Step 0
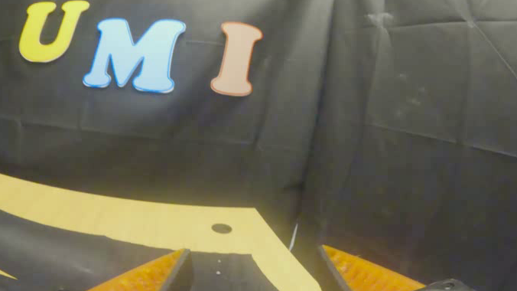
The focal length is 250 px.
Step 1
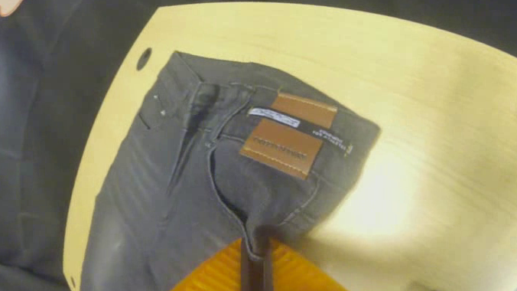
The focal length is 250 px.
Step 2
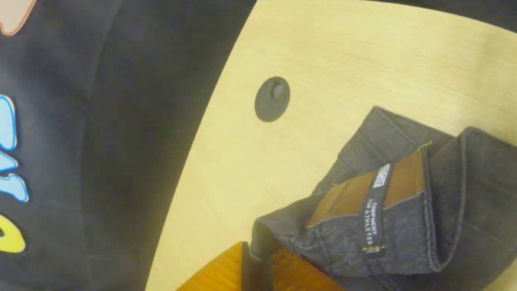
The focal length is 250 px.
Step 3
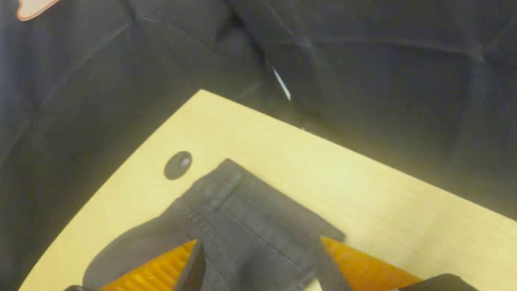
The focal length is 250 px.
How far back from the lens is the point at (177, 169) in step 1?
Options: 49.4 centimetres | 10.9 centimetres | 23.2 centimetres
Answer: 23.2 centimetres
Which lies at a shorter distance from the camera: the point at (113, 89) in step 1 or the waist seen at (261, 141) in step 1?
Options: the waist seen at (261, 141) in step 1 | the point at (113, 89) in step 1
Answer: the waist seen at (261, 141) in step 1
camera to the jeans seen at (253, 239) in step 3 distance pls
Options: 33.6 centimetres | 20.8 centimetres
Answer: 20.8 centimetres
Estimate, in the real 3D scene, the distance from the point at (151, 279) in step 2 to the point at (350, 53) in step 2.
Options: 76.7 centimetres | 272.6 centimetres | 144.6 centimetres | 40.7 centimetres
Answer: 76.7 centimetres
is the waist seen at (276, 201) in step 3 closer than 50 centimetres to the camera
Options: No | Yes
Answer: Yes
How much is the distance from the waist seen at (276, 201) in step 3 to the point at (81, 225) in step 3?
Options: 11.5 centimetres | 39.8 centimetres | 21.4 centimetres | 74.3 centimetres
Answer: 39.8 centimetres
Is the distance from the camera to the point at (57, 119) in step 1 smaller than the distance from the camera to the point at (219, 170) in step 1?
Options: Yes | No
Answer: No
